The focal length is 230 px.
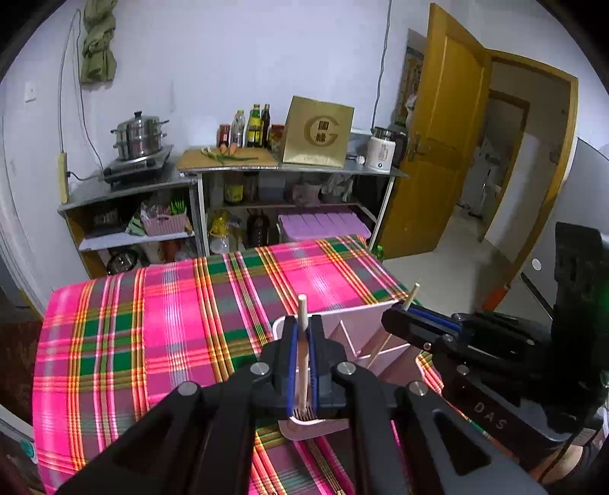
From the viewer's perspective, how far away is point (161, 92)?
2.816ft

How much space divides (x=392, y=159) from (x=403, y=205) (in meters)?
0.409

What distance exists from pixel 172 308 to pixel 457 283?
2016mm

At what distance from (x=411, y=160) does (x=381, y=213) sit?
389 mm

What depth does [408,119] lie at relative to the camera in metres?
1.182

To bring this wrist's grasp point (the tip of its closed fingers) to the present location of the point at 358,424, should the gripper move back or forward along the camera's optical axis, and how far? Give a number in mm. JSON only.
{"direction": "back", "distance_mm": 78}

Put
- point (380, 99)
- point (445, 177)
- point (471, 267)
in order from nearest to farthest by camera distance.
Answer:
point (380, 99) < point (445, 177) < point (471, 267)

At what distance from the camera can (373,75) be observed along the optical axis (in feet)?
3.719

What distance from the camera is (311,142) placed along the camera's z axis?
94.5 centimetres

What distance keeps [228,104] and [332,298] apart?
1226 mm

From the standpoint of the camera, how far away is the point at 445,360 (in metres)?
0.098

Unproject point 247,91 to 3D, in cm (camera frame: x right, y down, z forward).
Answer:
(-29.8, -95.6, 103.7)

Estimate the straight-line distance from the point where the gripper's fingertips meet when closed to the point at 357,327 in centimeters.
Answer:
13.8

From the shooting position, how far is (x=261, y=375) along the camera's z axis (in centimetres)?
7.6

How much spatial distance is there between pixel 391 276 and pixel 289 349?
1.498 ft

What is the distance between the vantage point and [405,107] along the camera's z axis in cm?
127.1

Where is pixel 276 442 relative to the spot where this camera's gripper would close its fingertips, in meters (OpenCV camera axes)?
(-0.030, 0.186, 0.091)

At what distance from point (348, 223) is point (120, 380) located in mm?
1405

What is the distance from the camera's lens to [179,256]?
1182mm

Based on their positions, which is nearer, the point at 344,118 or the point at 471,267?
the point at 344,118

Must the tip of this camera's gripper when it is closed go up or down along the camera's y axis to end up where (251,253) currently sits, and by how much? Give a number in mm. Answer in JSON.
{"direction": "up", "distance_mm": 52}

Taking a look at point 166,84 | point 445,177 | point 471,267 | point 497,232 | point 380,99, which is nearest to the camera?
point 166,84

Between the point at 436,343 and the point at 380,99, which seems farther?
the point at 380,99

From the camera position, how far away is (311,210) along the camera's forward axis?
150.1cm

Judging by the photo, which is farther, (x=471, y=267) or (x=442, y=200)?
(x=471, y=267)

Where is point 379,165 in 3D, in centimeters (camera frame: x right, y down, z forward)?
(41.0, -50.3, 110.3)

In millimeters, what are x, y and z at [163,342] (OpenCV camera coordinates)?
(-213, 125, 301)
